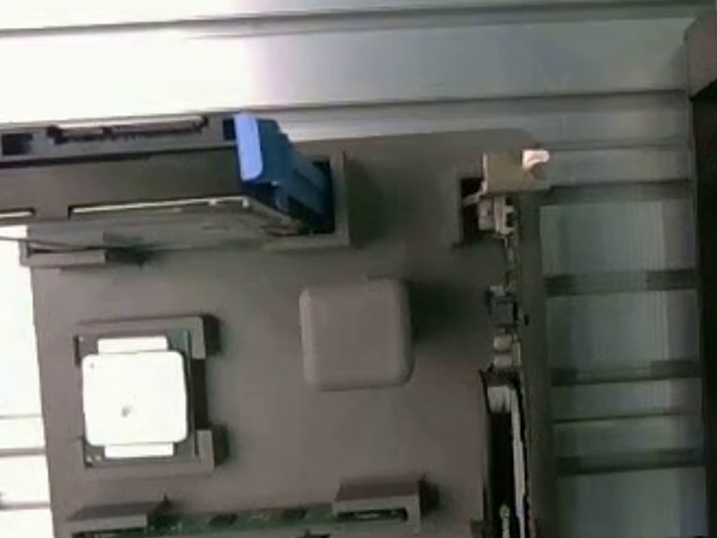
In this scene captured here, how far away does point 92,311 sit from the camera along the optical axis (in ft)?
1.25

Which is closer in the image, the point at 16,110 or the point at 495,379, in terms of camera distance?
the point at 495,379

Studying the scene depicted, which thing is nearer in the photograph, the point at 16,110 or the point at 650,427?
the point at 650,427

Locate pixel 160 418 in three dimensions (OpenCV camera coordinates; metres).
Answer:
(-0.081, 0.062, 0.365)

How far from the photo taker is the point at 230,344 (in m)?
0.38

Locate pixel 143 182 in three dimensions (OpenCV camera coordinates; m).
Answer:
(-0.054, -0.022, 0.228)

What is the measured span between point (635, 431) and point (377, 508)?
11.9 centimetres

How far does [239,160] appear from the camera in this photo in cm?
22.6

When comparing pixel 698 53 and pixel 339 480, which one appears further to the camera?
pixel 339 480

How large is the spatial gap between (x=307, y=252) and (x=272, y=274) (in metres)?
0.02

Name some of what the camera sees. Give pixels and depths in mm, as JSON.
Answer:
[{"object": "gpu", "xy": [508, 475], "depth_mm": 292}]

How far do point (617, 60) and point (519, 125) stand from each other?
52 mm

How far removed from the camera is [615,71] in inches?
14.55

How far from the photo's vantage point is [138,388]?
366 mm

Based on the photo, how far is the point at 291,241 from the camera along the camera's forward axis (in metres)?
0.34

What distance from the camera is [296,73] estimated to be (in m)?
0.38

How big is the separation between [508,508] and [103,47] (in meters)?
0.26

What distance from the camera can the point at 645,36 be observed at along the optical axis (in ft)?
1.21
